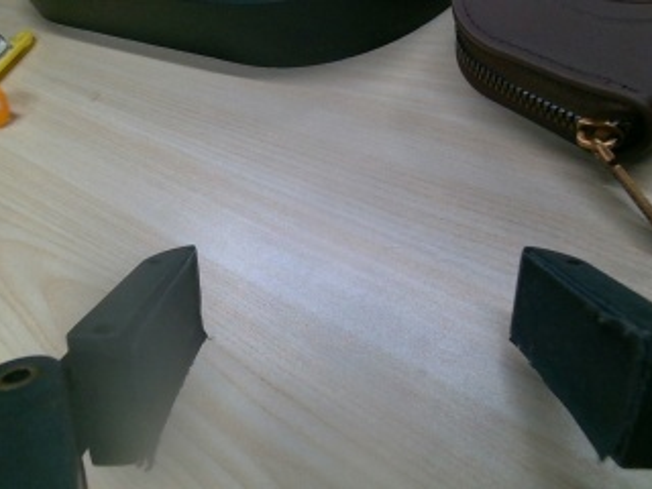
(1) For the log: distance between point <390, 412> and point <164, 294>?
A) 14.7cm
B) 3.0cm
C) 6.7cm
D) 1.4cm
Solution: C) 6.7cm
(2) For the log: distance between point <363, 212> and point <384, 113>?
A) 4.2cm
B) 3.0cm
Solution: A) 4.2cm
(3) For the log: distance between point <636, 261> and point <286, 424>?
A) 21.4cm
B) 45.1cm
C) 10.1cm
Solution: C) 10.1cm
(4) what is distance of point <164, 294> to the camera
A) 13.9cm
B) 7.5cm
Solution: B) 7.5cm
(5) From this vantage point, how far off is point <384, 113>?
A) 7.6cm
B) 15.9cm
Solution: B) 15.9cm
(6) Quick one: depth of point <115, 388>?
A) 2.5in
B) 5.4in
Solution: A) 2.5in
